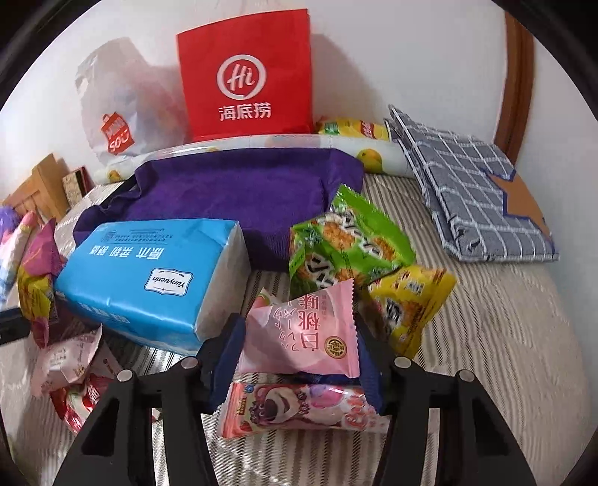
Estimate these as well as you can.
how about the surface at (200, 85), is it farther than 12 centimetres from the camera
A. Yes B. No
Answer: A
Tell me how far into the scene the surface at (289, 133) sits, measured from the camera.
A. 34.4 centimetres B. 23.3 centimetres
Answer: A
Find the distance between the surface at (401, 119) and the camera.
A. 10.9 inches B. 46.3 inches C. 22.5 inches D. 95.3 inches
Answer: A
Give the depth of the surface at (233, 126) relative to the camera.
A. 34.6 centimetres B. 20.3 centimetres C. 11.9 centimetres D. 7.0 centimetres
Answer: A
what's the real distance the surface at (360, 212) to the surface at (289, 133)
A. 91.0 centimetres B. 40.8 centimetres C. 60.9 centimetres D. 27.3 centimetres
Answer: D
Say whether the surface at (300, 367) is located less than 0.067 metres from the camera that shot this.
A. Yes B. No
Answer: B
